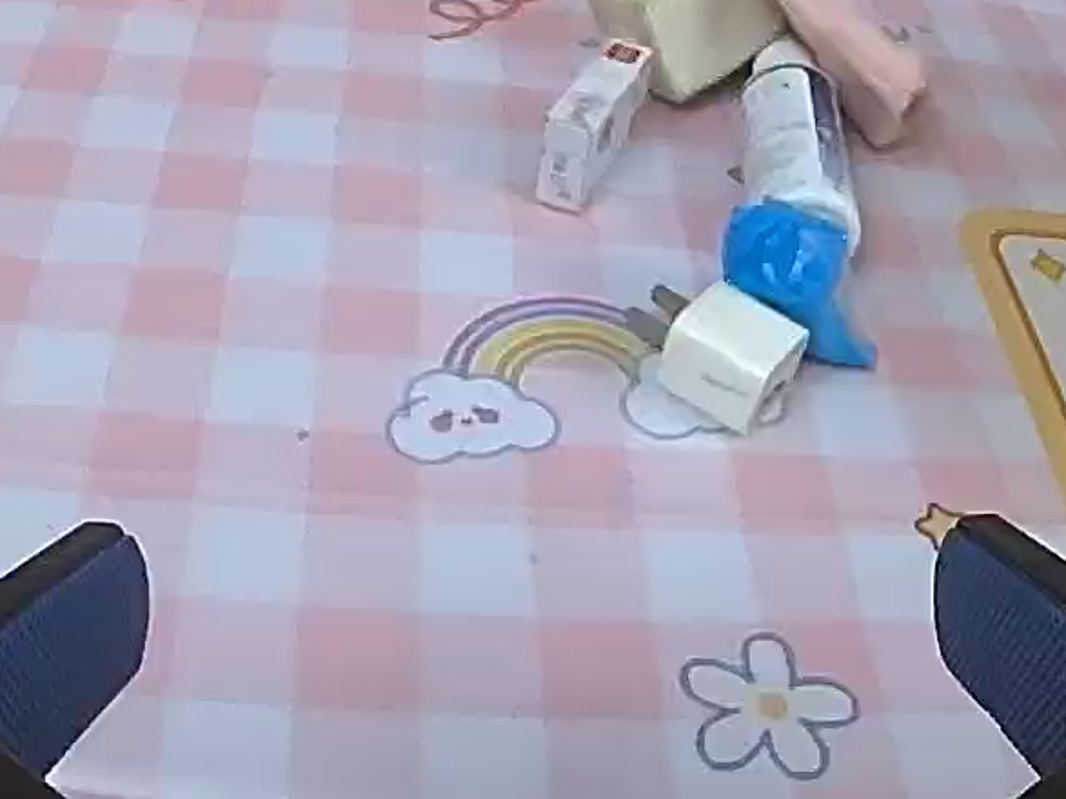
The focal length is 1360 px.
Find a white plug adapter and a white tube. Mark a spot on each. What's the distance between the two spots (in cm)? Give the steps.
White plug adapter: pixel (734, 356), depth ~ 34.2 cm
White tube: pixel (798, 129), depth ~ 41.3 cm
Gap in the image plane ~ 6.9 cm
Depth gap = 41.3 - 34.2 = 7.1 cm
Straight-line distance = sqrt(gap in the image plane**2 + depth gap**2) = sqrt(6.9**2 + 7.1**2) = 9.9 cm
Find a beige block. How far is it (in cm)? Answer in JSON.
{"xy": [689, 11], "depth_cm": 44.9}
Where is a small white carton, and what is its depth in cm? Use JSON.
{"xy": [592, 129], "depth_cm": 39.9}
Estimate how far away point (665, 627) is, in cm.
30.3
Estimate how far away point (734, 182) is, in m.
0.441
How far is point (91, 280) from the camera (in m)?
0.359
